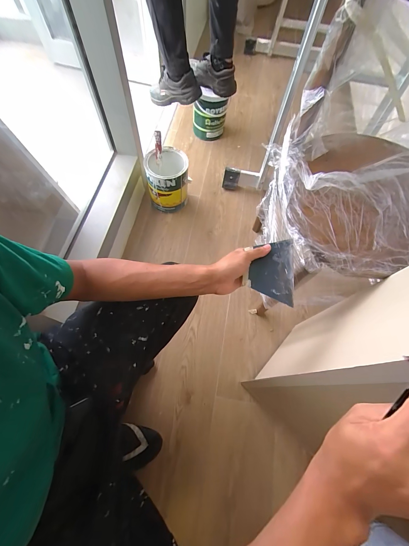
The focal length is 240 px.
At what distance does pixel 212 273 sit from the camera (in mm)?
429

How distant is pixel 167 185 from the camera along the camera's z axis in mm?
894

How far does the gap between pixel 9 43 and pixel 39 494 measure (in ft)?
7.724

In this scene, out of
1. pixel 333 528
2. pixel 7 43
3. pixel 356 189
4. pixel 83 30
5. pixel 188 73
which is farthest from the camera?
pixel 7 43

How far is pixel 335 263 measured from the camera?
19.49 inches

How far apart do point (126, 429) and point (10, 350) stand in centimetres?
53.3

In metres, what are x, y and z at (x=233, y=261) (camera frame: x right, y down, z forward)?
(0.053, -0.020, 0.437)

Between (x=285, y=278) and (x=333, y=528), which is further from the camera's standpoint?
(x=285, y=278)

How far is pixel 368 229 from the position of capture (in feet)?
1.751

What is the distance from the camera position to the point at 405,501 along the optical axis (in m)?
0.174

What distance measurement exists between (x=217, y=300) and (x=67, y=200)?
0.680 m

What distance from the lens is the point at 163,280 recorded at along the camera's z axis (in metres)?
0.435

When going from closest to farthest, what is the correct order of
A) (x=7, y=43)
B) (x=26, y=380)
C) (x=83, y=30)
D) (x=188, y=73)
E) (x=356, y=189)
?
(x=26, y=380), (x=356, y=189), (x=83, y=30), (x=188, y=73), (x=7, y=43)

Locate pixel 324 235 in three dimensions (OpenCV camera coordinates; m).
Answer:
(0.267, -0.083, 0.523)

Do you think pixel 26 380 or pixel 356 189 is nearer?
pixel 26 380

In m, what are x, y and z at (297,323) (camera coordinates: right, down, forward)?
(0.341, 0.183, 0.860)

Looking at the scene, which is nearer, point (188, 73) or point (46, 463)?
point (46, 463)

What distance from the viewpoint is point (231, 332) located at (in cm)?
85.9

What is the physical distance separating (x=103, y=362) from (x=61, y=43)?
1.825 metres

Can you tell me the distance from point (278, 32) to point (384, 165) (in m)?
1.669

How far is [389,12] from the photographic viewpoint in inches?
16.13

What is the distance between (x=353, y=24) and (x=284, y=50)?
62.14 inches

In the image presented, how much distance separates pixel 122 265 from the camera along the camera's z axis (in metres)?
0.440
